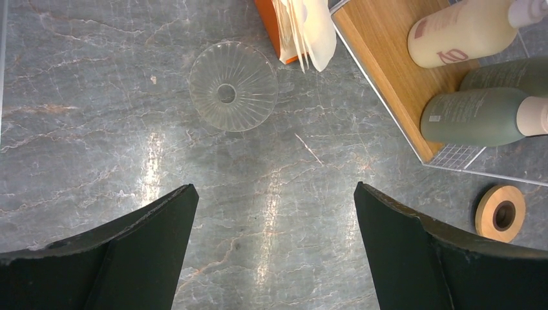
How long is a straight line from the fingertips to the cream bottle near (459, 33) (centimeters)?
35.3 centimeters
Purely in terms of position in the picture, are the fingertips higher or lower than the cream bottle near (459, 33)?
lower
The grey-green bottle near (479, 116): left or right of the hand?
right
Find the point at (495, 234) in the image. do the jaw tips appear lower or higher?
higher
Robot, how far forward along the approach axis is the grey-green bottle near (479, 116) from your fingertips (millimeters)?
190 millimeters
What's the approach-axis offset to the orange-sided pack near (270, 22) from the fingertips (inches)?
10.3 inches
